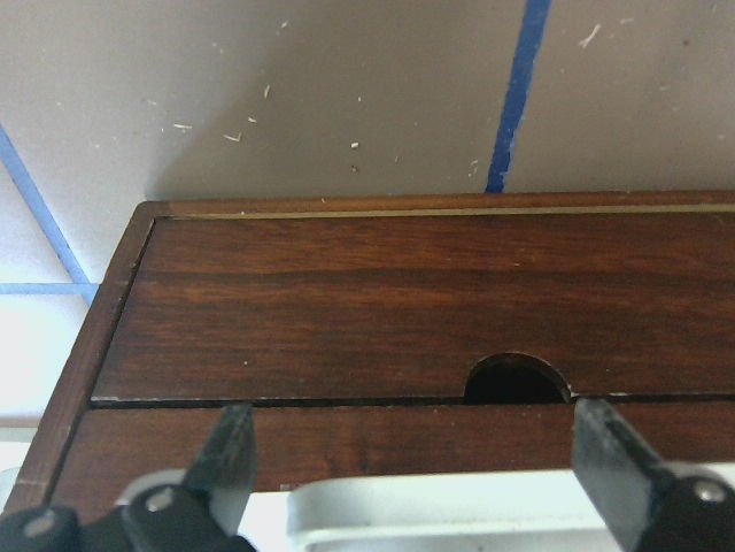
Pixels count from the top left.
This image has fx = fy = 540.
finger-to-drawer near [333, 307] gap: 8 centimeters.
